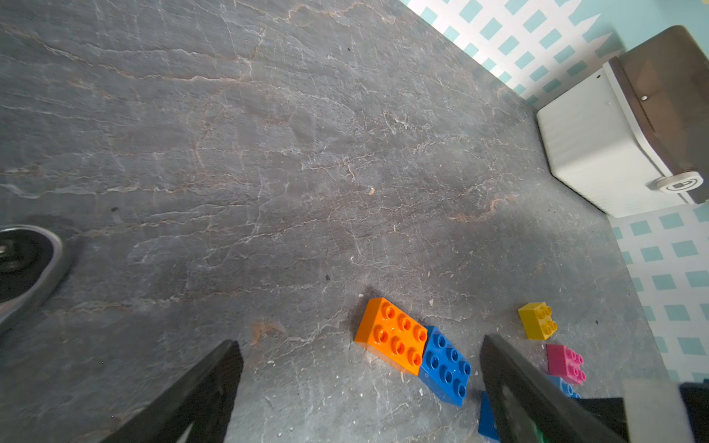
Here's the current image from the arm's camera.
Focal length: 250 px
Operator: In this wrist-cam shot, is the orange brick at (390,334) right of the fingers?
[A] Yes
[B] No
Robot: A
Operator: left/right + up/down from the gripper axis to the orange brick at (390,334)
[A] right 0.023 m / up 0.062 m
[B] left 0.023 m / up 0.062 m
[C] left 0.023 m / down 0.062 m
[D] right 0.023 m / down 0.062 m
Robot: D
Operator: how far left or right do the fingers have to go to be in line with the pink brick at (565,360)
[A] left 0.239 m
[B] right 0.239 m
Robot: B
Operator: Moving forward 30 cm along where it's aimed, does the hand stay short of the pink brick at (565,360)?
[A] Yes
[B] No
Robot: B
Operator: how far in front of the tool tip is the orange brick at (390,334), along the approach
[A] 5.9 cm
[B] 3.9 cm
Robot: A
